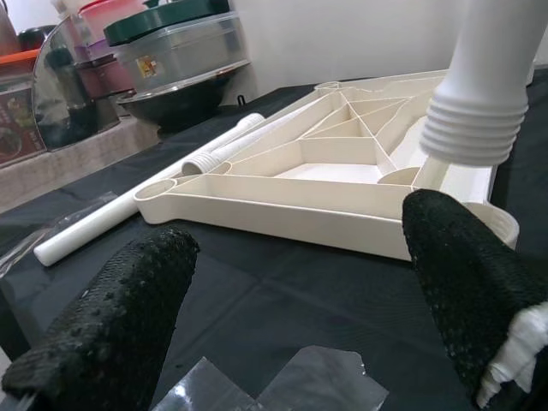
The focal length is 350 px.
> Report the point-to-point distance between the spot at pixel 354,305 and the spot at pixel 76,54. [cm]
I get 124.0 centimeters.
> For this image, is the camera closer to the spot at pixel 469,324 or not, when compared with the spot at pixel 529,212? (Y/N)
Y.
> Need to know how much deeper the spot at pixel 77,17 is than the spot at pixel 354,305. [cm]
90.9 centimeters more distance.
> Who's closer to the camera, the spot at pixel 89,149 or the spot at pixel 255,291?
Closer: the spot at pixel 255,291
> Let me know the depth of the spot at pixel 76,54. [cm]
Close to 111.3 centimeters.
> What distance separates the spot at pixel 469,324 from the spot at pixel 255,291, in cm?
About 21.9 centimeters.
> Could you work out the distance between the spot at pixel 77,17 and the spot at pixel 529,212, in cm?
About 136.6 centimeters apart.
